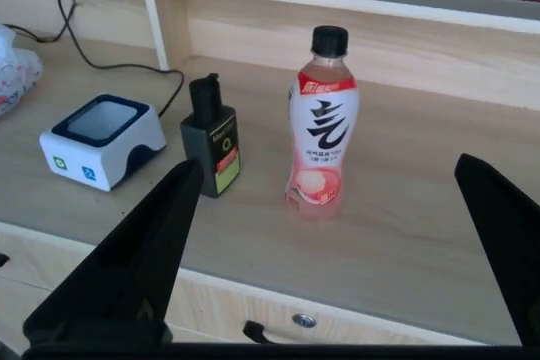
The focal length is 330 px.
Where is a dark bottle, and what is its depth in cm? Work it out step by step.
Location: (214, 140)
Edge pixels: (182, 139), (237, 132)
Size in the image = √((237 - 182)² + (139 - 132)²) = 55 px
Real size ≈ 6.3 cm
Depth = focal length × real size / size in the image = 330 × 6.3 / 55 = 37.8 cm
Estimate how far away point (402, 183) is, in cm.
45.3
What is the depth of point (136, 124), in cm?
40.1
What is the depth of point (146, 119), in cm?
41.4
